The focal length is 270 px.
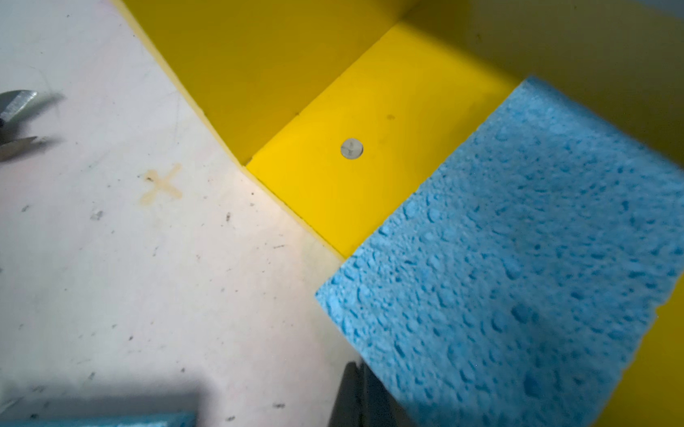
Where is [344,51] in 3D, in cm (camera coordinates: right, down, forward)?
(0.2, -7.0, 12.7)

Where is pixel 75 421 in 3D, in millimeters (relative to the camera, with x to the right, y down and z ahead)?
(-92, 67, 98)

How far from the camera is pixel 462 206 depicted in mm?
92

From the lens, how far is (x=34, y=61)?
0.577 ft

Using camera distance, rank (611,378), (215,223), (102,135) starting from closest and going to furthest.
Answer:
(611,378), (215,223), (102,135)

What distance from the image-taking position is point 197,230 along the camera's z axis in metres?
0.125

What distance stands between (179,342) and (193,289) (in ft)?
0.061

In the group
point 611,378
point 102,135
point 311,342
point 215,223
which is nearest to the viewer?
point 611,378

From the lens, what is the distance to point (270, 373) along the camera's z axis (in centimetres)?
10.1

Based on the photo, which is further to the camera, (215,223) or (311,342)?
(215,223)

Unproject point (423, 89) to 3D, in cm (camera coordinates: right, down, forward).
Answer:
(3.9, -5.5, 12.8)

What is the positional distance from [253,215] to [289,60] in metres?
0.062

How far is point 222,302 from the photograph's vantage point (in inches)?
4.43

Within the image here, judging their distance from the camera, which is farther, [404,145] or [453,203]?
[404,145]

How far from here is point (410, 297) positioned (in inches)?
3.24

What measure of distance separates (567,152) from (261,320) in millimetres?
130

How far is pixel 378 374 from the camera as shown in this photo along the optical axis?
75mm

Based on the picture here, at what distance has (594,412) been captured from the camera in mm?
67

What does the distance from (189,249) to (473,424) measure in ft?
0.392

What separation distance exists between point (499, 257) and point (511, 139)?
0.044 m

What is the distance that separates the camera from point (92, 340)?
112 mm

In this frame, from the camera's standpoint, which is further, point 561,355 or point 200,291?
point 200,291
